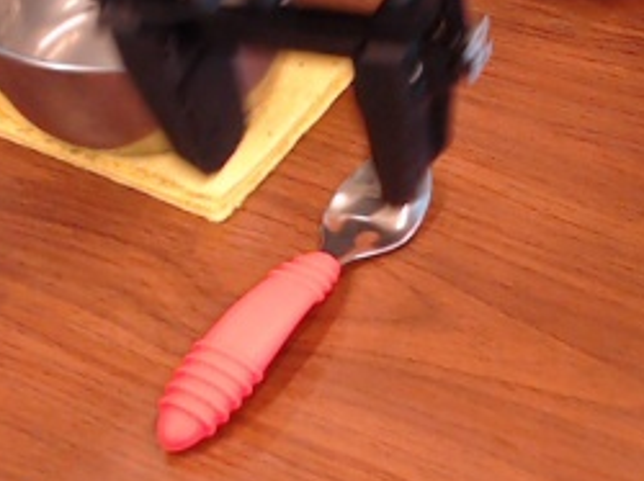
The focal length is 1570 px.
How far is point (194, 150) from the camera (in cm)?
39.6
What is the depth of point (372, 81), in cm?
35.2
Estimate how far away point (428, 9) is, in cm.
35.0
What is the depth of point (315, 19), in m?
0.361
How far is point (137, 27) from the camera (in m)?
0.369
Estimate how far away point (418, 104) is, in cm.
35.4
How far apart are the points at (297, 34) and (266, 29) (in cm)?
0.8
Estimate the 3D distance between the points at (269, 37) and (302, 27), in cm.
1.1
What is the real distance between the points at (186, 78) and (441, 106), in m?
0.063
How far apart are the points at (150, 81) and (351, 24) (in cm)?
5.6
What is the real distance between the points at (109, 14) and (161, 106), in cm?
2.7
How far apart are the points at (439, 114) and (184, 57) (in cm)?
6.4
